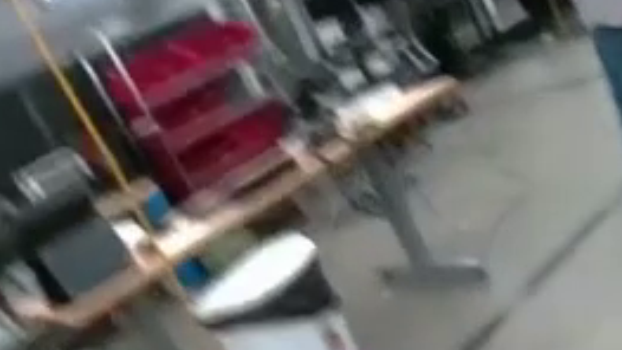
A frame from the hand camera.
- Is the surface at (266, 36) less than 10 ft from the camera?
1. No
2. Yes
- 1.
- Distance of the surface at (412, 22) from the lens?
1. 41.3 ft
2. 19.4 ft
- 2.
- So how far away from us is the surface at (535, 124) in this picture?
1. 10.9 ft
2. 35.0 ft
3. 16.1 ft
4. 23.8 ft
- 3.
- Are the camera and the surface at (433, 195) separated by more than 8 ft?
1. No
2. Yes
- 2.
